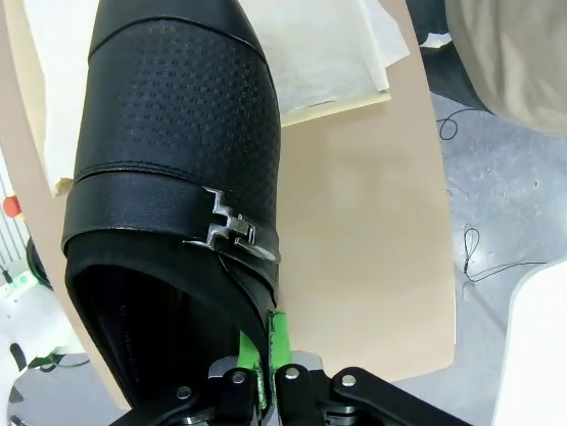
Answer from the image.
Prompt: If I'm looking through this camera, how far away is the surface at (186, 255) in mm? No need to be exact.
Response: I'd say 96 mm.

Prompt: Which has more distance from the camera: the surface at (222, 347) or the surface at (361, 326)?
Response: The surface at (361, 326), by depth.

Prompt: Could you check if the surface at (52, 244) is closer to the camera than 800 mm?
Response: yes

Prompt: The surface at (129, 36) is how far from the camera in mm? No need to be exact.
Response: Approximately 110 mm.

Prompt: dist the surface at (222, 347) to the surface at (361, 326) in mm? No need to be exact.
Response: Roughly 383 mm in a straight line.

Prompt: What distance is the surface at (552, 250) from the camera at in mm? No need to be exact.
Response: That's 1210 mm.

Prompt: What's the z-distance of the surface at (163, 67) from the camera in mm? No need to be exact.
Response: The depth is 108 mm.

